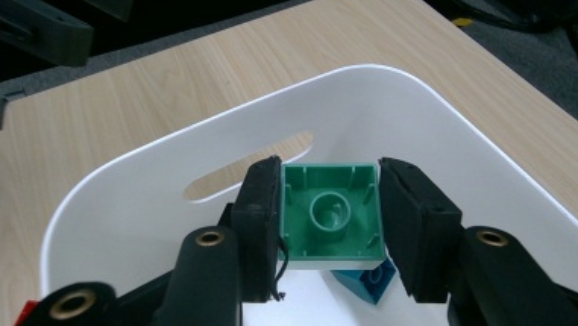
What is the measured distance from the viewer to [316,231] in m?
0.096

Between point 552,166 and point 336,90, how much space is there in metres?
0.262

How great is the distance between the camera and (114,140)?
0.334 m

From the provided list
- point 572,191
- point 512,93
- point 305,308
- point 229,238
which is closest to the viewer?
point 229,238

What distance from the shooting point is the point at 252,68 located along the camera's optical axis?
382mm

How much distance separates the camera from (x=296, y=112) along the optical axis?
17.5 centimetres

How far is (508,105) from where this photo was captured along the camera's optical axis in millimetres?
343

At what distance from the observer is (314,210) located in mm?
97

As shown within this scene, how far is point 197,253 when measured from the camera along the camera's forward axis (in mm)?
61

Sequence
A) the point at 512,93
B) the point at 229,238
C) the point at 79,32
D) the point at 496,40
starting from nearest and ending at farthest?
the point at 229,238 → the point at 79,32 → the point at 512,93 → the point at 496,40

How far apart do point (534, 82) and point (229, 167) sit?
137.0 centimetres

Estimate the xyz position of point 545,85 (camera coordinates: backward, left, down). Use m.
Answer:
(-1.198, -0.969, -0.293)

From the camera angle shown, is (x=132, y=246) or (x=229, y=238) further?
(x=132, y=246)

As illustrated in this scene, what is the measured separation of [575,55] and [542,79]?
0.762ft

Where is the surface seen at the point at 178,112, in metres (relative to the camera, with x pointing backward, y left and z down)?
(-0.350, 0.116, -0.053)

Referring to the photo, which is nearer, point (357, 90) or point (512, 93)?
point (357, 90)

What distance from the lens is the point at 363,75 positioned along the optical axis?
171 millimetres

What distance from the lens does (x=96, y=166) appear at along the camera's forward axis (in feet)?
1.046

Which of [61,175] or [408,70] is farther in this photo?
[408,70]

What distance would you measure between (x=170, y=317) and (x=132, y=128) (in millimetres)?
331

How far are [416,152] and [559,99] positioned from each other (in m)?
1.361

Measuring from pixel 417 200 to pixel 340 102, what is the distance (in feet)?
0.389

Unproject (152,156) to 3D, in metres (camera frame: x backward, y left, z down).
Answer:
(-0.149, 0.061, -0.003)
